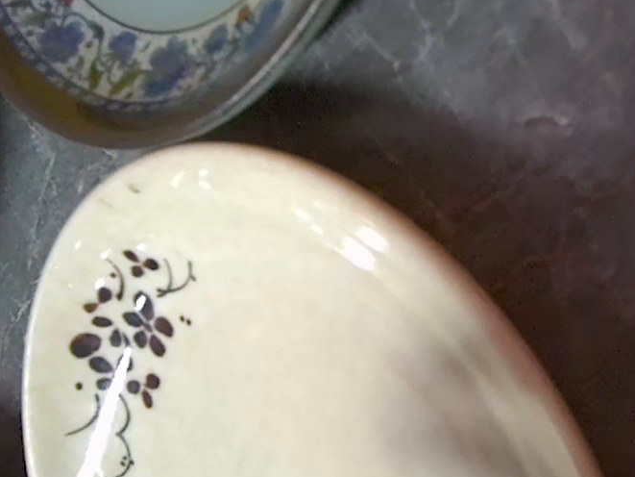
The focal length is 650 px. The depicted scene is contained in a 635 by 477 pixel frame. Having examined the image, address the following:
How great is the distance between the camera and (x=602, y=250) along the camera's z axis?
0.292 feet

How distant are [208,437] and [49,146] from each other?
0.282ft

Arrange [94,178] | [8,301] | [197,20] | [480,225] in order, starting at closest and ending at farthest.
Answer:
[480,225] < [197,20] < [94,178] < [8,301]

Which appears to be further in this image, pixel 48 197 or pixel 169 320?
pixel 48 197

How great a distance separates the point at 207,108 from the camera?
118mm

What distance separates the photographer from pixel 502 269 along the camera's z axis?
0.101m

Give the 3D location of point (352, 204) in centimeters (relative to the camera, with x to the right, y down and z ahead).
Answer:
(0.6, -0.5, 9.5)

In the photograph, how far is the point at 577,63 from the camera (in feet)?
0.287

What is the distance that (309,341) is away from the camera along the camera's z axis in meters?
0.121

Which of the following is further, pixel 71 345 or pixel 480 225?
pixel 71 345

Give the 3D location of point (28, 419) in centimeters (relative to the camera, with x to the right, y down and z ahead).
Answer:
(-5.9, 3.6, 15.6)

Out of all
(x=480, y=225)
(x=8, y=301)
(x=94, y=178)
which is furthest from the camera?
(x=8, y=301)

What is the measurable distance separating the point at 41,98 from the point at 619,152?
119mm

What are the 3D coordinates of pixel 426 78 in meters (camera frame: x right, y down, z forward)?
(0.019, -0.025, 0.106)

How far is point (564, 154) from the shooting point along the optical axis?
0.299ft

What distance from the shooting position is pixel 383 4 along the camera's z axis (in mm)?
110

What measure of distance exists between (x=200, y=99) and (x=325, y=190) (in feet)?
0.120

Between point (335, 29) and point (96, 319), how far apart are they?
0.075m

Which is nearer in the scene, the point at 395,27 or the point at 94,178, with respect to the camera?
the point at 395,27

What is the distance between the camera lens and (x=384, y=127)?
0.113m

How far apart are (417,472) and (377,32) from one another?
71 mm

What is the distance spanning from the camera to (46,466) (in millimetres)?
159

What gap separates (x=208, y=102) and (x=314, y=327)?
4.1 centimetres
